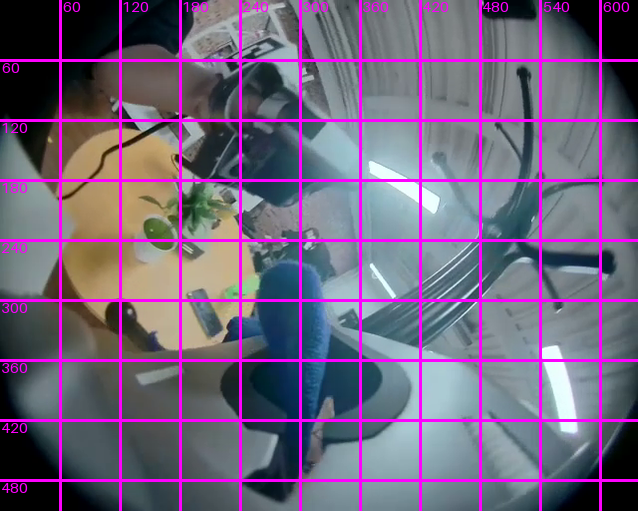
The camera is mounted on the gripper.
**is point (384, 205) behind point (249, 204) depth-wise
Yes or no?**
yes

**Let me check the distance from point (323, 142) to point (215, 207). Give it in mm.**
330

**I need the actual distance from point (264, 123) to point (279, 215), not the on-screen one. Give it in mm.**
3029

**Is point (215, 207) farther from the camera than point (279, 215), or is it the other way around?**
point (279, 215)

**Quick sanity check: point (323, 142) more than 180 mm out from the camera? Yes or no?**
no

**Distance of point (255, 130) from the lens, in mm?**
109

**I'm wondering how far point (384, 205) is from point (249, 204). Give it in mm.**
2922

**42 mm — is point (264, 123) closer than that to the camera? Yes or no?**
no

